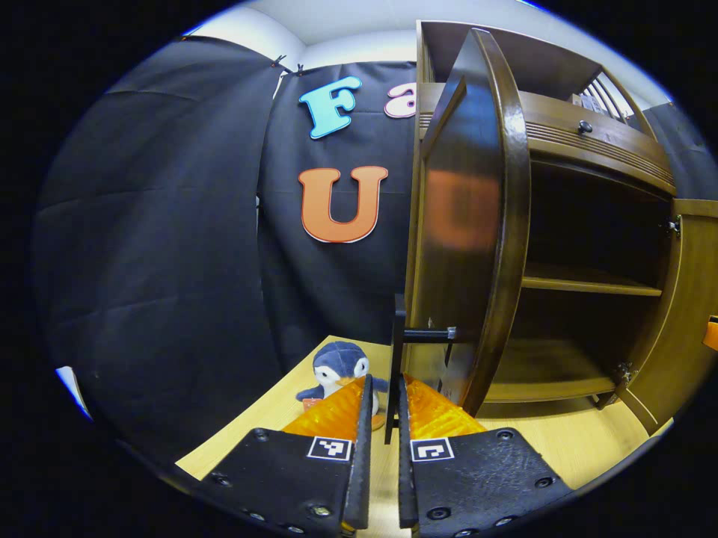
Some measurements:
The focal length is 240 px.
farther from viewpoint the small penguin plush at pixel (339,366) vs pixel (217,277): Pixel (217,277).
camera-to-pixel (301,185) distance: 76.2 cm.
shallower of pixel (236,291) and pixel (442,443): Pixel (442,443).
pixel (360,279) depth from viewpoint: 79.2 cm.
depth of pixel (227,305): 67.7 cm.
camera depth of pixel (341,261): 79.2 cm.
